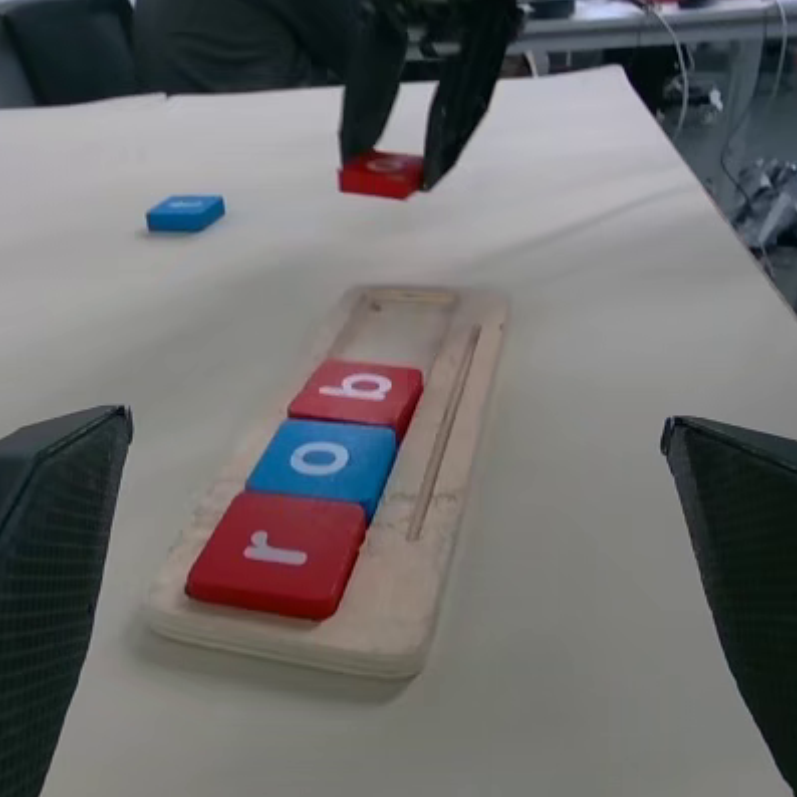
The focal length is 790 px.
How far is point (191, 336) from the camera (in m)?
0.283
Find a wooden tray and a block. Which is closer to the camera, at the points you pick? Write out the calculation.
Wooden tray: at (444, 334), depth ≈ 26.2 cm
Block: at (278, 555), depth ≈ 16.4 cm
Compare the depths: 16.4 < 26.2
Closer to the camera: block
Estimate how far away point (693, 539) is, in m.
0.098
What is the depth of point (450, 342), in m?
0.256
